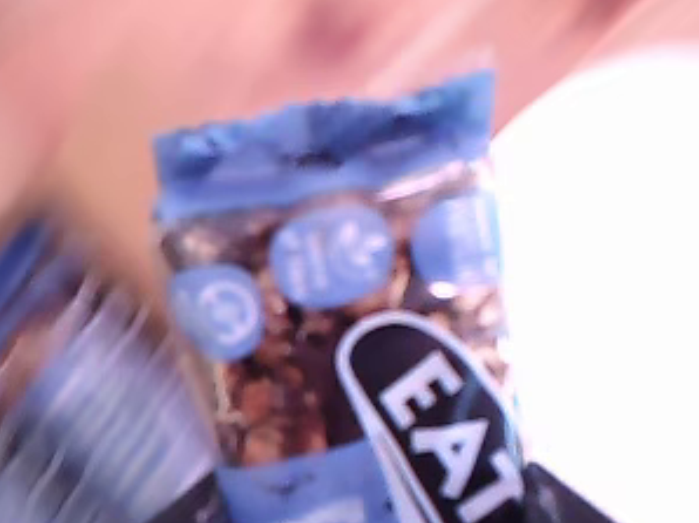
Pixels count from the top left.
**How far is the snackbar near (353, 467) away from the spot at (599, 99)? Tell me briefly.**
About 26.0 cm apart.

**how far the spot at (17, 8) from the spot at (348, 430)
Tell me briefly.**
Straight line: 29.8 cm.

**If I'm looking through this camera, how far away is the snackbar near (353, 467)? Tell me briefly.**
Looks like 10.9 cm.

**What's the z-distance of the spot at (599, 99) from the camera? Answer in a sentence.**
It's about 34.5 cm away.

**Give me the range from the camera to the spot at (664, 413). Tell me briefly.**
35.9 cm.

